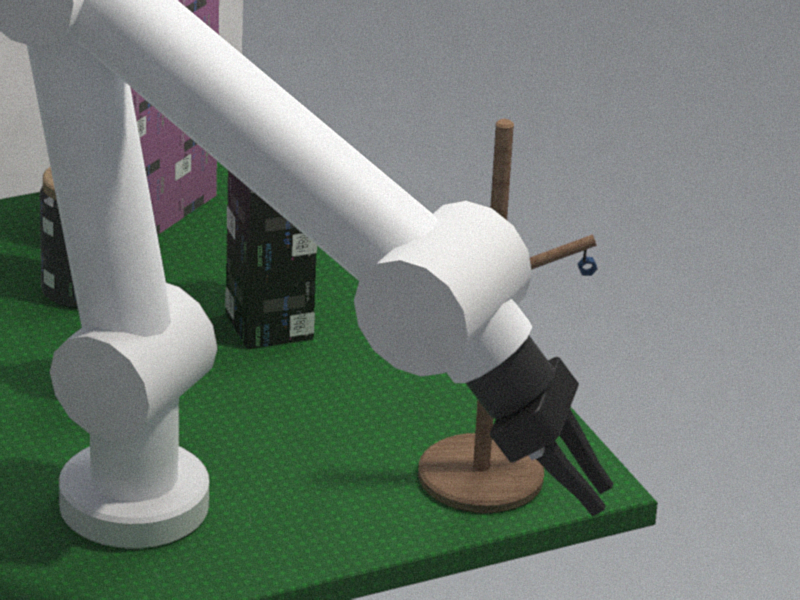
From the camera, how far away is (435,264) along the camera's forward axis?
262.0 centimetres

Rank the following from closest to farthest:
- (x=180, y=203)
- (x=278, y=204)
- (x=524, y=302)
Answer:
(x=278, y=204) < (x=180, y=203) < (x=524, y=302)

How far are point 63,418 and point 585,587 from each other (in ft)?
4.862

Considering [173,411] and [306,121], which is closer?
[306,121]

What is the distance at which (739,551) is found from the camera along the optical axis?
15.009ft

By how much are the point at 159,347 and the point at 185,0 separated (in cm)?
58.3

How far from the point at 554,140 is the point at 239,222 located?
2.408 m

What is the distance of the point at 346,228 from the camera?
8.757ft

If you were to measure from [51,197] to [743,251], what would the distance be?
7.300 feet

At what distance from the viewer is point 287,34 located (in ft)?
19.349

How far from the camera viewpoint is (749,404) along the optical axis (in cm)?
490.3

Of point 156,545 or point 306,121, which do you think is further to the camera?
point 156,545

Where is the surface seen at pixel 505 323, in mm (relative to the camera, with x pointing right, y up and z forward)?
(87, -19, 2668)

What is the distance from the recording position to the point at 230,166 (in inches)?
106.85

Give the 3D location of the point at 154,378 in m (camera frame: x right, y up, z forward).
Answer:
(-0.220, -0.070, 2.885)

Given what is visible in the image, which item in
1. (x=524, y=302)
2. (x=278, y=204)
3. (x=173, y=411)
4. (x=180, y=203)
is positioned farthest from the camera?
(x=524, y=302)

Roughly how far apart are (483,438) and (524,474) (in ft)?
0.184

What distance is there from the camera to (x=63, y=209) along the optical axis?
2856mm

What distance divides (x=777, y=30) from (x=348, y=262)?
343.1 centimetres

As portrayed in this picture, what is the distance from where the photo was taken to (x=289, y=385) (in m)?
3.223

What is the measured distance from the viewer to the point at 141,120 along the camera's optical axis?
336.4cm

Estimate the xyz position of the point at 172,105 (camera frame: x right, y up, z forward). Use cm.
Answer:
(-19.2, 16.4, 271.8)
